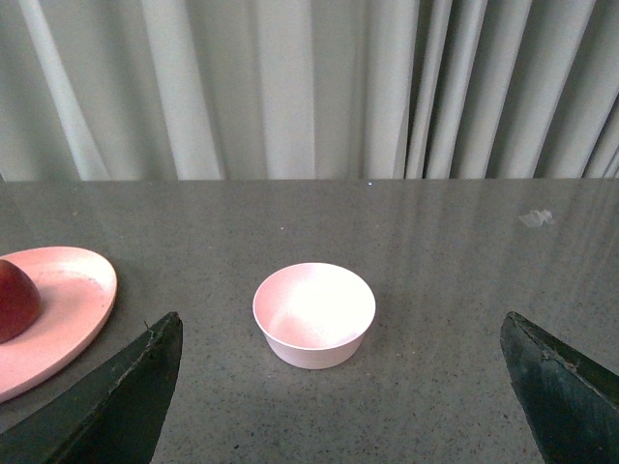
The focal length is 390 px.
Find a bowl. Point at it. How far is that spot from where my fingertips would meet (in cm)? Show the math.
Where the fingertips would meet: at (340, 323), depth ≈ 10.0 cm
Bowl: at (314, 308), depth ≈ 44.0 cm
Forward = object depth - fingertip depth = 44.0 - 10.0 = 34.0 cm
Right of the fingertips ≈ -0.2 cm
Down from the fingertips ≈ 6.0 cm
Total distance = sqrt(forward^2 + right^2 + down^2) = sqrt(34.0^2 + (-0.2)^2 + 6.0^2) = 34.5 cm
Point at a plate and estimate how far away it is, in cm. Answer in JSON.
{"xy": [73, 279], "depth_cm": 47.6}
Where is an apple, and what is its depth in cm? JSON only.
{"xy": [20, 299], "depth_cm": 39.5}
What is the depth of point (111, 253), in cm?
53.2
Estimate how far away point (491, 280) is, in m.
0.481
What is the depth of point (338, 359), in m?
0.366
